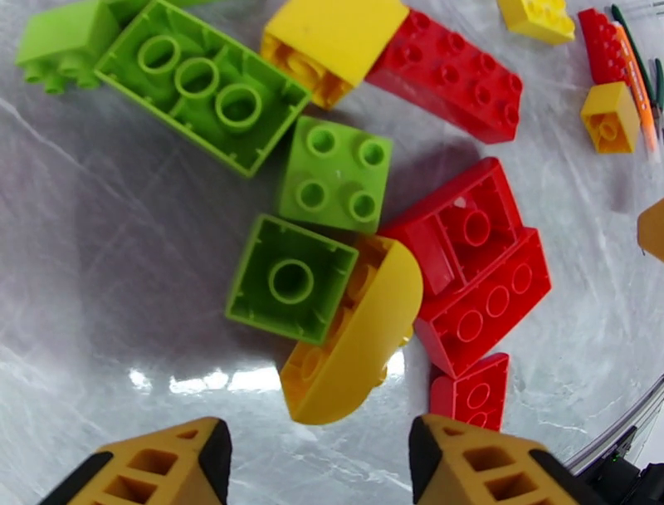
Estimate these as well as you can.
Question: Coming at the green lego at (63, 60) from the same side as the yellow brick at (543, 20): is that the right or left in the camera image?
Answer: Right.

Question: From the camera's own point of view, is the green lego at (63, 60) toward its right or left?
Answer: Left.

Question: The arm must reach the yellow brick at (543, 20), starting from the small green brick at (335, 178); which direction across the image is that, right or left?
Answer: Right.

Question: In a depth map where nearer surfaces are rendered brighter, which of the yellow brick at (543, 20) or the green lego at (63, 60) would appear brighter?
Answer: The green lego.

